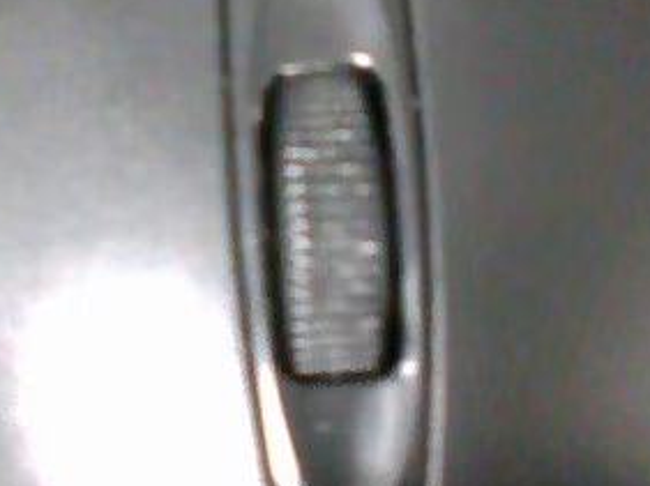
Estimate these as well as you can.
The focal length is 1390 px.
- Find the depth of the surface at <528, 441>. A rough figure will do. Don't use digits.
- Nine centimetres.
- I need the actual distance from the surface at <344, 79> to the surface at <563, 302>, not the on-screen one. A rough figure will do. Don't use digits.
- Two centimetres.
- distance camera the surface at <563, 302>
A rough figure will do. Don't use digits.
- Nine centimetres.
